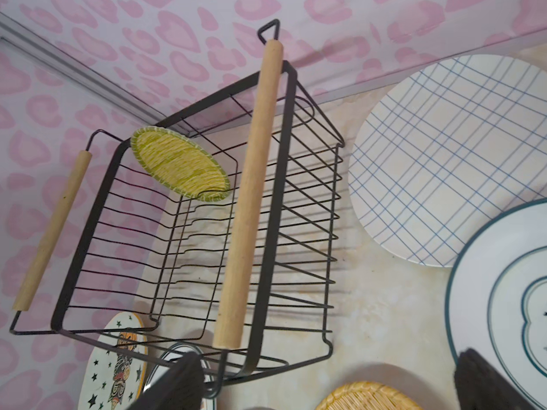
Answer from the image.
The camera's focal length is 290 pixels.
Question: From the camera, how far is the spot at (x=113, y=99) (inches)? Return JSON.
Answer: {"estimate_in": 28.9}

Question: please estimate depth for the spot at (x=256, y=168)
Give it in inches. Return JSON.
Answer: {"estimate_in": 9.3}

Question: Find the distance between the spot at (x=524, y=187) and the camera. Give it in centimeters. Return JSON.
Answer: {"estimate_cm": 25.2}

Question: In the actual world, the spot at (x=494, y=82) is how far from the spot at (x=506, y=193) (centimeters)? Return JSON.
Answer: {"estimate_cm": 13.3}

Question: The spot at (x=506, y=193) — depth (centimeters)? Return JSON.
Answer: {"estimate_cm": 26.1}

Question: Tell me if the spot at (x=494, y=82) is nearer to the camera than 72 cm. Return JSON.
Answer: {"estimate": true}

